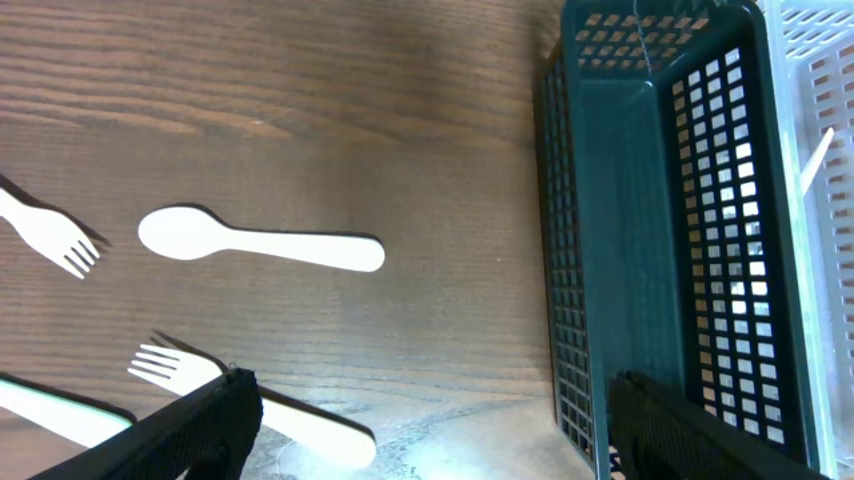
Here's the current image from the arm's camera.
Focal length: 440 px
Q1. Tell me which way, left or right, the TCP should go for the white spoon @ x=182, y=234.
A1. That's left.

Q2. What is the distance that the fingertips are from the fork @ x=48, y=231? Measure in cm.
A2. About 30.3 centimetres straight-line.

Q3. What's the sideways correction so the jaws line up with the dark green basket @ x=674, y=307? Measure in cm.
A3. That's 18.3 centimetres right.

Q4. Along the direction of approach, how far does the dark green basket @ x=674, y=307 lie ahead of the tips? Measure in cm.
A4. Approximately 19.7 centimetres.

